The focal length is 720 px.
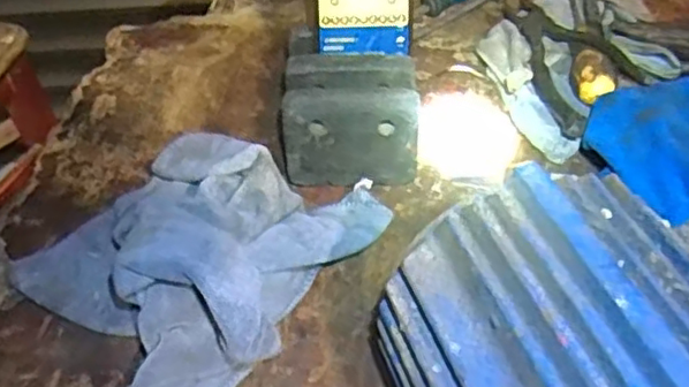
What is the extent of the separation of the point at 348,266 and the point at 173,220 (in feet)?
0.514

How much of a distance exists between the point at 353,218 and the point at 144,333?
0.569 feet

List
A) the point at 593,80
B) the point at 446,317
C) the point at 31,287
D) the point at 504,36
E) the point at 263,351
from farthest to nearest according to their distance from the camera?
1. the point at 504,36
2. the point at 593,80
3. the point at 31,287
4. the point at 263,351
5. the point at 446,317

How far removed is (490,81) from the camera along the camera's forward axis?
66.1cm

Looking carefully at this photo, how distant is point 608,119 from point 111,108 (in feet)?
1.390

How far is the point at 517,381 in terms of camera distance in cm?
30.4

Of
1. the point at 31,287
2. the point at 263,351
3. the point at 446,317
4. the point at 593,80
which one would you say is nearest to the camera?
the point at 446,317

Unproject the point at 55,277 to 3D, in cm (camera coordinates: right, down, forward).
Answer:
(-20.3, 5.9, 50.4)

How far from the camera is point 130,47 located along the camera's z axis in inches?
27.78

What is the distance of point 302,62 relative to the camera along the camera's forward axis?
558 mm

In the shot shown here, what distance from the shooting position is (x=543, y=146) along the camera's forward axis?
0.581 m

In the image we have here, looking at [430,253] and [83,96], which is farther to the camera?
[83,96]

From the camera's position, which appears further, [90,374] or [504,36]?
[504,36]

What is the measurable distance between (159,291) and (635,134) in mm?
332

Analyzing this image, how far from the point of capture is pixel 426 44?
70.3 cm

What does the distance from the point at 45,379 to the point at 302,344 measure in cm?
16.6

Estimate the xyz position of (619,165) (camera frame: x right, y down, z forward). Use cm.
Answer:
(18.8, -1.9, 49.0)

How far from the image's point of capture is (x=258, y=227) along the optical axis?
451mm

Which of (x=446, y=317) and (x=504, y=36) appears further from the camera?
(x=504, y=36)

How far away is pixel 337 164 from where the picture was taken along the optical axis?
0.554 m

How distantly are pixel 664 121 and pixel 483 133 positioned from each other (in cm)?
15.9

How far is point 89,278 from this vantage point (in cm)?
50.1

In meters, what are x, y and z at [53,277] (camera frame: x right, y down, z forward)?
(-0.205, 0.059, 0.505)
